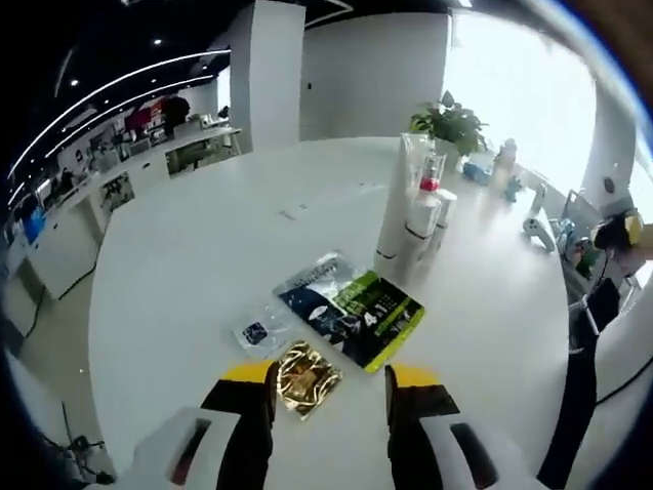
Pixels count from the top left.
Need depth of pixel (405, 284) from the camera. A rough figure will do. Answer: About 28 centimetres
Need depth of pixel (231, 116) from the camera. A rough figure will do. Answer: About 233 centimetres
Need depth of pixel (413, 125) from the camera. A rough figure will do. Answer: About 90 centimetres
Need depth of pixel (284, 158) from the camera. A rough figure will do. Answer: About 74 centimetres
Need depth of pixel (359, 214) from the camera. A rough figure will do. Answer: About 42 centimetres
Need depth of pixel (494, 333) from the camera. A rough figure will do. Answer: About 21 centimetres
